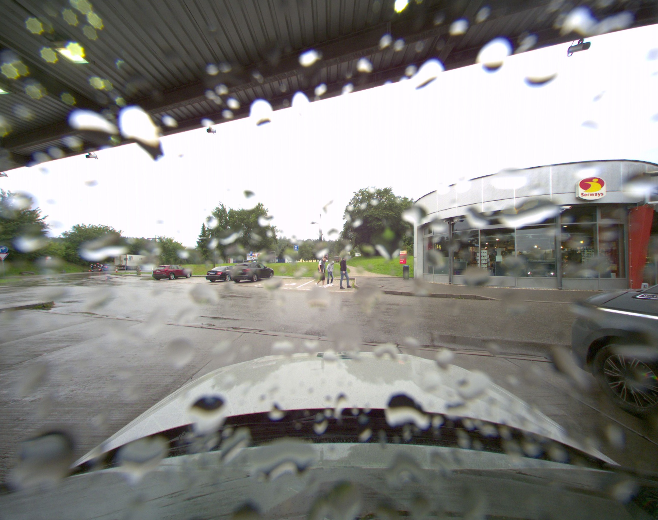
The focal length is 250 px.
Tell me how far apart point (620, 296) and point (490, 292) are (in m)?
8.36

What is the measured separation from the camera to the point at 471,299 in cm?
932

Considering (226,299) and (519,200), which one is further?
(519,200)

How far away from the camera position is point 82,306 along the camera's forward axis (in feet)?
29.8

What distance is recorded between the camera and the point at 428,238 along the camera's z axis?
16817mm

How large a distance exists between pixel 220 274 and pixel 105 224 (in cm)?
6009

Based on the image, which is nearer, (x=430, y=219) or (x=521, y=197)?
(x=521, y=197)

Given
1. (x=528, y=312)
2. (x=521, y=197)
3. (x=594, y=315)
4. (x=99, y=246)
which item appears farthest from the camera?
(x=99, y=246)

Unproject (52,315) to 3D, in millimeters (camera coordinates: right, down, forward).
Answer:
(-8464, 1682, 7416)

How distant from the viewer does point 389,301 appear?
9018mm

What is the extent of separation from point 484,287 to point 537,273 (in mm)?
2444

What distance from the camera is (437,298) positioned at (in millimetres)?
9535

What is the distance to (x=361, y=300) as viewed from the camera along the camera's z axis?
368 inches

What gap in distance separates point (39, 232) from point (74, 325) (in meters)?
54.8

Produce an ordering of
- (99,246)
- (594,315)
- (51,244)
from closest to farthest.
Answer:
(594,315) < (51,244) < (99,246)

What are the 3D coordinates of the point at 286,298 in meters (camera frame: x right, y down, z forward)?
(-1.96, 1.67, 10.32)

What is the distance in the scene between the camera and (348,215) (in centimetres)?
4321

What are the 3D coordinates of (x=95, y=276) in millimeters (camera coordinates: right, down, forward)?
(-49727, 3597, 51422)

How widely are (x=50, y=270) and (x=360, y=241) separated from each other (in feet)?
190

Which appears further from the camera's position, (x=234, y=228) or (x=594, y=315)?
(x=234, y=228)

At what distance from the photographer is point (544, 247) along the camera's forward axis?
19.5 meters

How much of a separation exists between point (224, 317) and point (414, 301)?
6431 mm

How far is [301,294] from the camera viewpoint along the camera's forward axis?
12.0 metres
